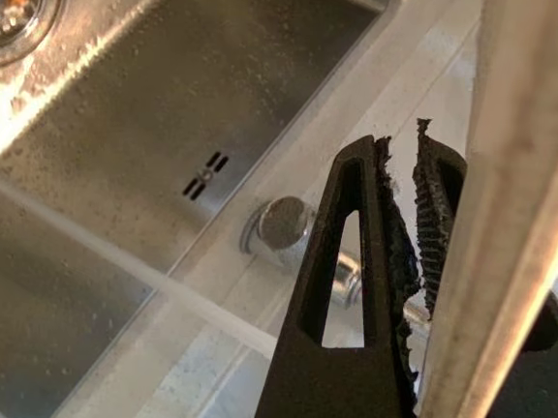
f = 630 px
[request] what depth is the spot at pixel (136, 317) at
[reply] about 49.5 centimeters
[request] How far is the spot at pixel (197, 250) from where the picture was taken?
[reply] about 51.5 centimeters
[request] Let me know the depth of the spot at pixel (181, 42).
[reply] about 59.7 centimeters
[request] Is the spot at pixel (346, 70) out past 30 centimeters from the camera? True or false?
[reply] true
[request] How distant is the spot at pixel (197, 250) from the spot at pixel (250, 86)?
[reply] about 16.0 centimeters
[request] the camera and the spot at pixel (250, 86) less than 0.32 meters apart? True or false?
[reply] false
